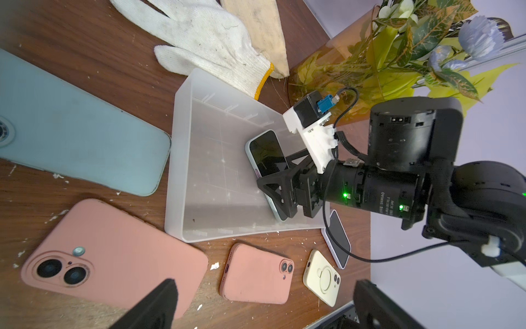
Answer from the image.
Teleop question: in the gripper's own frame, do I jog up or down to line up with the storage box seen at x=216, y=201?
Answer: In the tool frame, the vertical direction toward the storage box seen at x=216, y=201 is down.
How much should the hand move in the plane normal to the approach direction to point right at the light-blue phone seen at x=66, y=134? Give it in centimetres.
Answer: Aligning the claw with the light-blue phone seen at x=66, y=134 in gripper coordinates takes 17.7 cm to the left and 4.4 cm up.
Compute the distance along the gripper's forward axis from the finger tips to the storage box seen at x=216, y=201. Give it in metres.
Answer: The storage box seen at x=216, y=201 lies ahead of the gripper tips, along the gripper axis, by 0.161 m.
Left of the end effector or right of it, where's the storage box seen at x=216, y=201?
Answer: To line up with the storage box seen at x=216, y=201, the gripper must shift left.
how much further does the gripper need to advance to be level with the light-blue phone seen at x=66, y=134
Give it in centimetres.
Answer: The approach-axis offset between the TCP and the light-blue phone seen at x=66, y=134 is 10.1 cm.
